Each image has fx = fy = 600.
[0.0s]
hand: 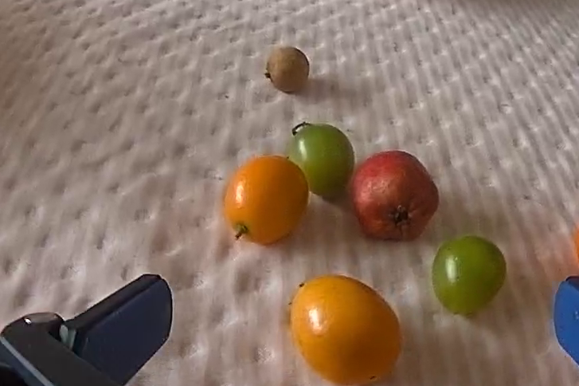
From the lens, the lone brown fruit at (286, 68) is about 0.302 meters away.
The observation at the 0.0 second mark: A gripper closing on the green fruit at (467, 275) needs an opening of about 0.027 meters.
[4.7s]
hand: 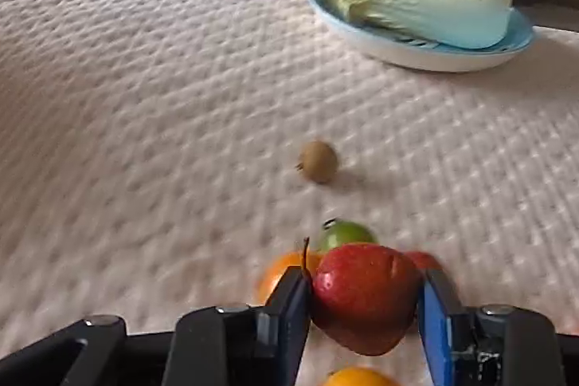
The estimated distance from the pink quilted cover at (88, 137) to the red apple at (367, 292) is 0.259 meters.
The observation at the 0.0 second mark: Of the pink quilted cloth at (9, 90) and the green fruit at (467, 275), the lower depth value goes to the green fruit.
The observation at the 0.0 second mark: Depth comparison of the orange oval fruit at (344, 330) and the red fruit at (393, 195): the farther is the red fruit.
